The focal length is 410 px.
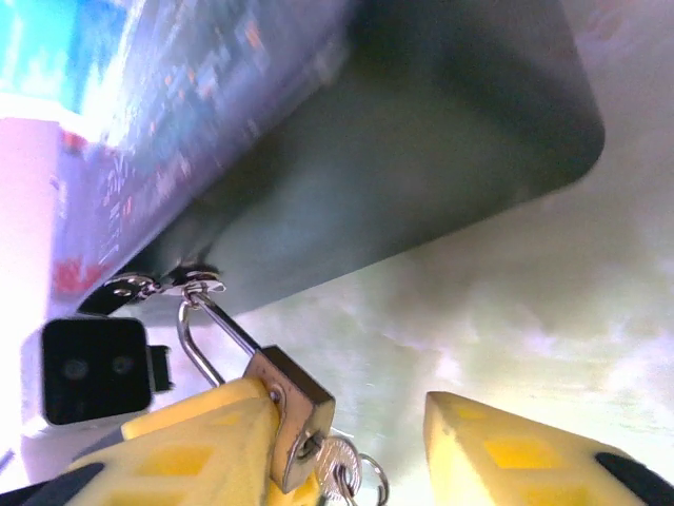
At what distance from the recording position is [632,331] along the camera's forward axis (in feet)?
0.372

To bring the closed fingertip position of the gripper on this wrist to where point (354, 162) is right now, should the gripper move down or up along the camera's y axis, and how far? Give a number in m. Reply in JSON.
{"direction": "up", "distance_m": 0.054}

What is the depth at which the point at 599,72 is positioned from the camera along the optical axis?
11.8 centimetres

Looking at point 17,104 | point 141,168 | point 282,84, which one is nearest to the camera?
point 282,84

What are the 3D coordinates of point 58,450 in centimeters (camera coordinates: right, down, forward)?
(-10.5, 7.3, 15.1)

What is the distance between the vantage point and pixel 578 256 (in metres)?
0.123

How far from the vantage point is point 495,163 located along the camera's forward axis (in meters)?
0.090

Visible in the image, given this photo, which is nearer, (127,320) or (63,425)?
(63,425)

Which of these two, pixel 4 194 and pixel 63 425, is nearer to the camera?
pixel 63 425

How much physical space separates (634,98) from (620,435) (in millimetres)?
95

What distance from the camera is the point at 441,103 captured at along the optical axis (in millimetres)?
66

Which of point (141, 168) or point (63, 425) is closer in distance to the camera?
point (141, 168)

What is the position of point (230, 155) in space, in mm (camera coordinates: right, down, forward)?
(-20, -18, 73)

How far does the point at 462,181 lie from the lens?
3.79 inches

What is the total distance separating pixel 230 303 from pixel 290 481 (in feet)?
0.323

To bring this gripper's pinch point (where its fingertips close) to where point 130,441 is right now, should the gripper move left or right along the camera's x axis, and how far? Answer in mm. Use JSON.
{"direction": "left", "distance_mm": 39}

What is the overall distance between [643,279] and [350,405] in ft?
0.437

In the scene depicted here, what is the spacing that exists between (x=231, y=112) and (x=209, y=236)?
0.043 metres

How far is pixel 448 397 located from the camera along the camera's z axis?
0.282ft

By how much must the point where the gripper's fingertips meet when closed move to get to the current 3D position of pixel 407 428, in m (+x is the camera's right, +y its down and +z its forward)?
(0.027, 0.037, 0.079)

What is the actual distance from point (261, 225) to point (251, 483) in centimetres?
5.7

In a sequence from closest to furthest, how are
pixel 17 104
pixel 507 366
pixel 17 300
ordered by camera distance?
pixel 507 366
pixel 17 104
pixel 17 300

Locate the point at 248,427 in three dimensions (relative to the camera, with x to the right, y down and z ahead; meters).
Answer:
(-0.017, 0.032, 0.075)

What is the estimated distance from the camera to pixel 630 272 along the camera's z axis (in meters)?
0.113

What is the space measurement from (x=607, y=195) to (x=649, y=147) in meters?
0.016

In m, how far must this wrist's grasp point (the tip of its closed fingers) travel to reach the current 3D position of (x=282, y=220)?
0.049

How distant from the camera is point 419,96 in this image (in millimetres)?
64
